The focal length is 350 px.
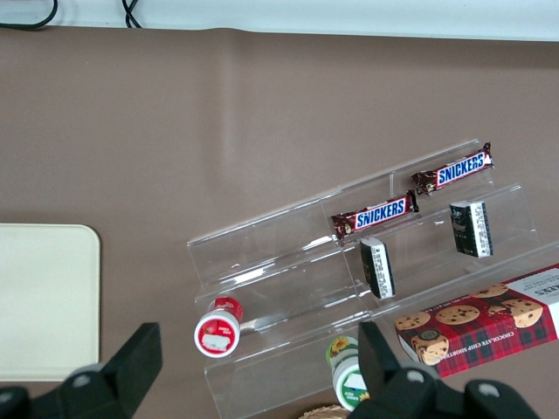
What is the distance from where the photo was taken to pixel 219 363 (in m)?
0.527

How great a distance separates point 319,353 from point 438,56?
1.743ft

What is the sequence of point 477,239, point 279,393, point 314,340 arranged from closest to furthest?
point 477,239, point 279,393, point 314,340

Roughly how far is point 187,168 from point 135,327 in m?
0.282

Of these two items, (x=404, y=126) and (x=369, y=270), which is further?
(x=404, y=126)

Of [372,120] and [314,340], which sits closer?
[314,340]

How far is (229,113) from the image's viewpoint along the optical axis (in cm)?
57.9

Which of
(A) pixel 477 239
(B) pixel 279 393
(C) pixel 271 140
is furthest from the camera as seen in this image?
(C) pixel 271 140

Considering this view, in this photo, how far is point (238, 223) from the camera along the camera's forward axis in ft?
1.912

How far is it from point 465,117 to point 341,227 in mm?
309

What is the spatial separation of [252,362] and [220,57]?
493mm

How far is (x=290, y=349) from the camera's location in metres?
0.534

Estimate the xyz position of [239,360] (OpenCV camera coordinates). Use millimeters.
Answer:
(-69, 235, 533)

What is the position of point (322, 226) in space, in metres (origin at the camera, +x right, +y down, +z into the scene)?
(0.064, 0.033, 0.591)

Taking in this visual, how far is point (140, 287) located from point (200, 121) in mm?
295

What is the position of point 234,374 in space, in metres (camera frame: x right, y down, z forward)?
(-0.075, 0.250, 0.519)

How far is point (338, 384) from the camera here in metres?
0.357

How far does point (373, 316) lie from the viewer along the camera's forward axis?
19.20 inches

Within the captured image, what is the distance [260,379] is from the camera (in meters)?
0.510

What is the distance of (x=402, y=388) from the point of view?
0.095 metres

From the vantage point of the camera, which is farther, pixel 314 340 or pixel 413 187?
pixel 413 187

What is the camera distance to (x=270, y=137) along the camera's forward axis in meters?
0.584

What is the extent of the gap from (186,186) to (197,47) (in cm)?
23.1
